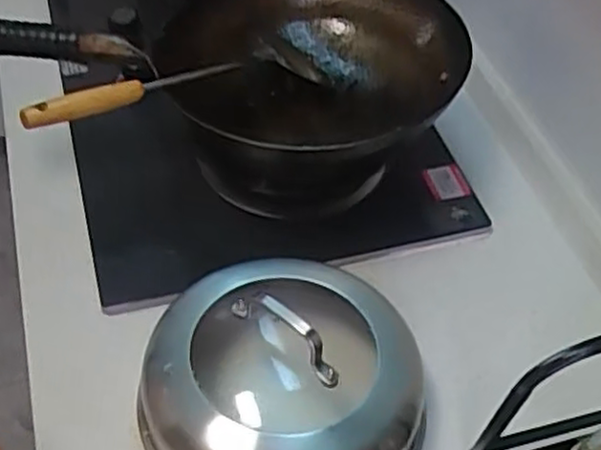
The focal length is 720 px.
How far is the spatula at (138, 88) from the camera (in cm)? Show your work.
Edges: (20, 118), (323, 72)
True size: about 29.5 cm
Size in the image = sqrt((323 - 20)^2 + (118 - 72)^2) = 306 px
Depth = focal length * true size / size in the image = 720 * 29.5 / 306 = 69.4 cm
